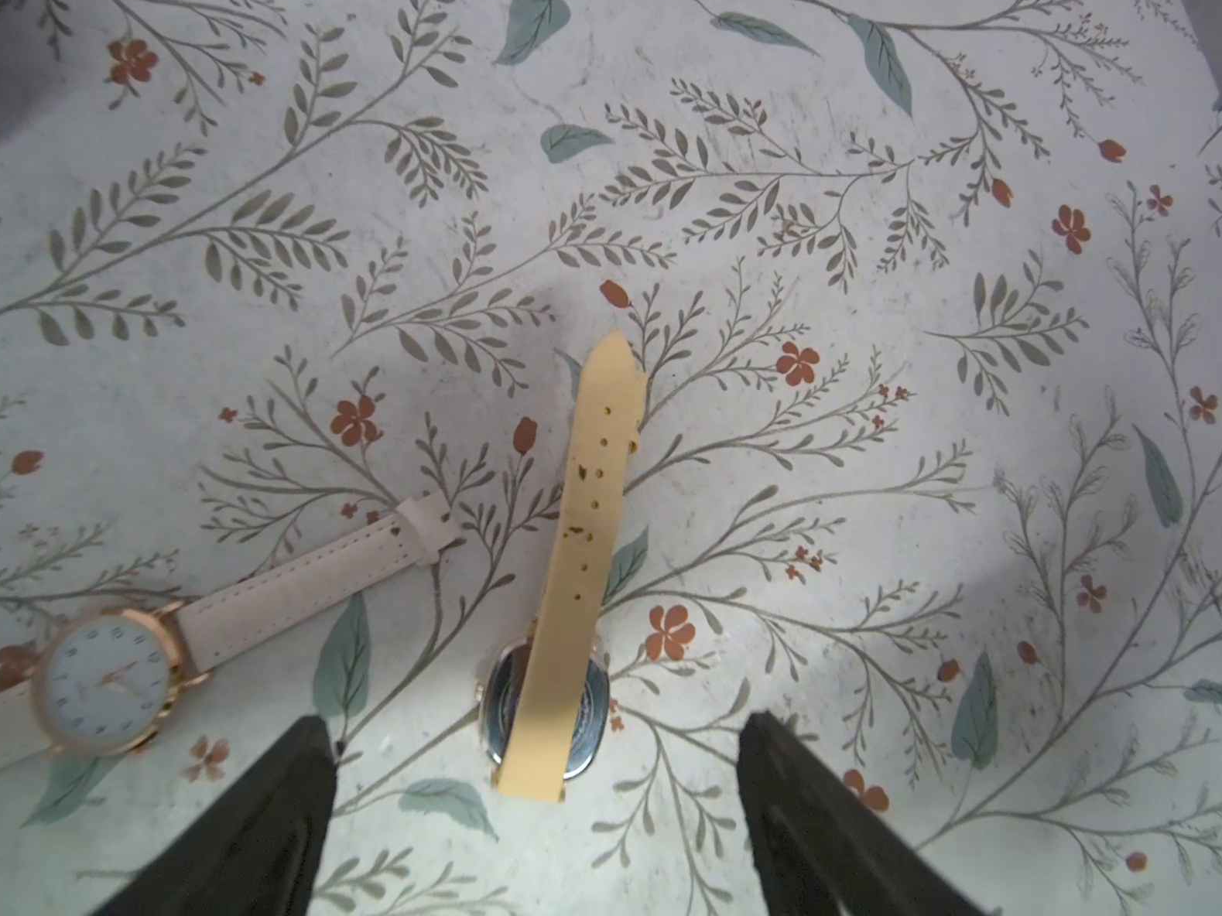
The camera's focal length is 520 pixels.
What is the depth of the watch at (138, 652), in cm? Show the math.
Physical size: about 2.7 cm
Edges: (119, 606), (165, 718)
Size in the image = sqrt((165 - 119)^2 + (718 - 606)^2) = 121 px
Depth = focal length * physical size / size in the image = 520 * 2.7 / 121 = 11.6 cm
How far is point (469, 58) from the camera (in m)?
0.151
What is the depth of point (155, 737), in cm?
12.1
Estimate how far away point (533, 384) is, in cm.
14.3
